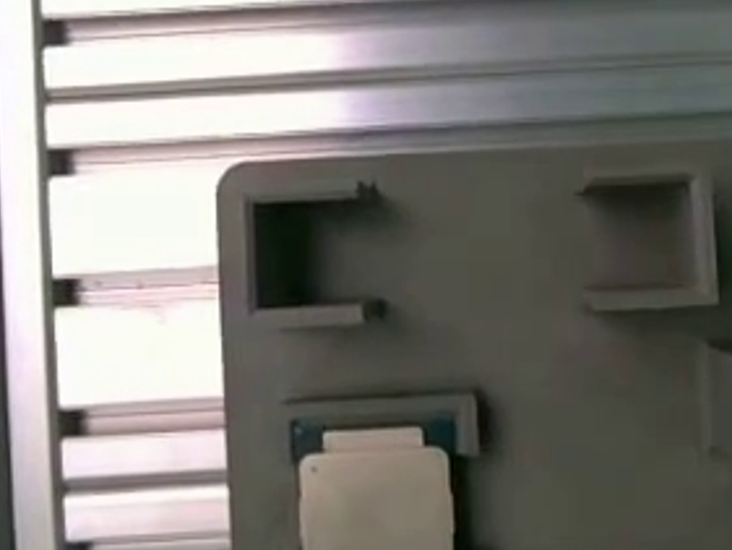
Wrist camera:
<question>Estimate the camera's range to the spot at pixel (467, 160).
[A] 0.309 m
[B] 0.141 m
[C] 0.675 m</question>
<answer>A</answer>
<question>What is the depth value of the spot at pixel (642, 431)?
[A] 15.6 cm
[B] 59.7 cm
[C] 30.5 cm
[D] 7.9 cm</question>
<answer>C</answer>
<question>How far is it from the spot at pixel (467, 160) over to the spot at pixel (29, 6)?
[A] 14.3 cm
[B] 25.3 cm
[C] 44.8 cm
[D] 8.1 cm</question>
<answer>A</answer>
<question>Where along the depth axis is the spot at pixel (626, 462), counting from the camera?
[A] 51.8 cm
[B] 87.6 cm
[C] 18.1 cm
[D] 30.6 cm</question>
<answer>D</answer>
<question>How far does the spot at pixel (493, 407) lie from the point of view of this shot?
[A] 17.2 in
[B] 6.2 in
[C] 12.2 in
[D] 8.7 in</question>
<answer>C</answer>
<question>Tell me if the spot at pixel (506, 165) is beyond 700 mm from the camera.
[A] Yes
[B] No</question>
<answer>B</answer>
